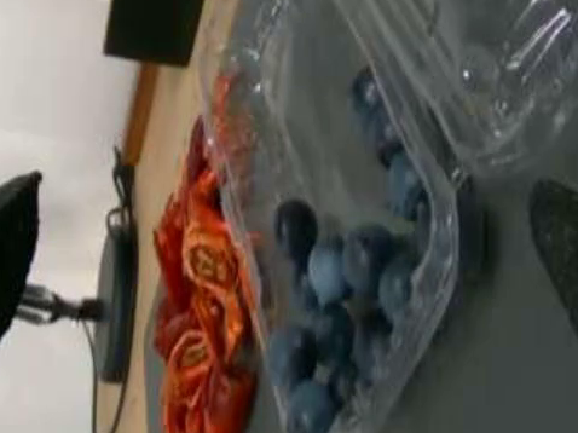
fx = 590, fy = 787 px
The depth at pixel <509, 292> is 172 mm.
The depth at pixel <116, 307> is 651 mm.
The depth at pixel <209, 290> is 357 mm.
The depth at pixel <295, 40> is 309 mm.
